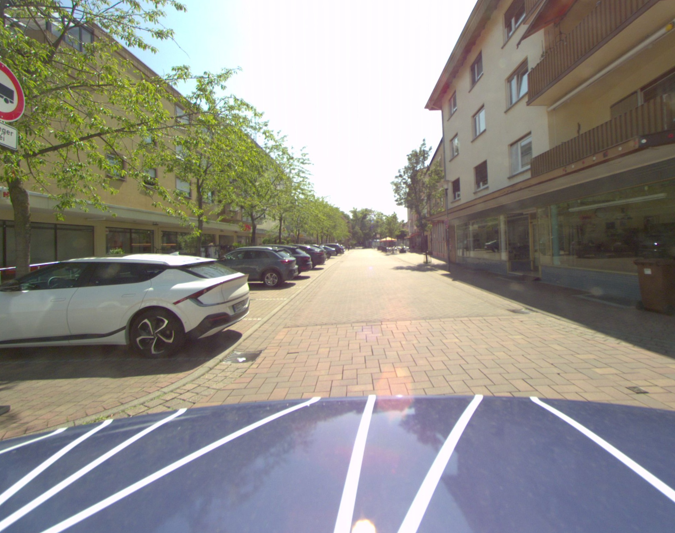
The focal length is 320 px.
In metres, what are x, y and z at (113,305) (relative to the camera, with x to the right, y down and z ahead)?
(-3.23, 0.54, 5.16)

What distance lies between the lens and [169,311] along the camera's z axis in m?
5.03

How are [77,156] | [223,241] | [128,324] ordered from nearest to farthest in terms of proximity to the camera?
[128,324]
[77,156]
[223,241]

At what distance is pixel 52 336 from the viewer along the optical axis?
517cm

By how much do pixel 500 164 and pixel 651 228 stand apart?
6.37m

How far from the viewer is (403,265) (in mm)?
21861

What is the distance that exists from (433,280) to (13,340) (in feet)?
40.3

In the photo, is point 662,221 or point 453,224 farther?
point 453,224

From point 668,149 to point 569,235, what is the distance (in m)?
6.44

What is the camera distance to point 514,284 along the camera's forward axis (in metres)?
10.9

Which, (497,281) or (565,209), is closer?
(565,209)

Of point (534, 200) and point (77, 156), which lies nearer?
point (77, 156)

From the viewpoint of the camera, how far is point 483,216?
594 inches

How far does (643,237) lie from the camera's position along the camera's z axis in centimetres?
1144

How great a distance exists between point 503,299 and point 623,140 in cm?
475

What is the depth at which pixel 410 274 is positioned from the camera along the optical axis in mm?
16353

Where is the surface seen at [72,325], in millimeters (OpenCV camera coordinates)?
(-3746, 812, 5141)

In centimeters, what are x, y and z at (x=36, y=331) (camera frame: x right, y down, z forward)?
(-425, 90, 519)

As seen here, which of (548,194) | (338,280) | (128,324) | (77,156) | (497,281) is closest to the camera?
(128,324)

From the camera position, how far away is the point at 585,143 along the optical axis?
279 inches

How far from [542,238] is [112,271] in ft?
47.1

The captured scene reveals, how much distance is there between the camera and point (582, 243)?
12.3 metres

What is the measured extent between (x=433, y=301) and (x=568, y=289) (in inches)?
171
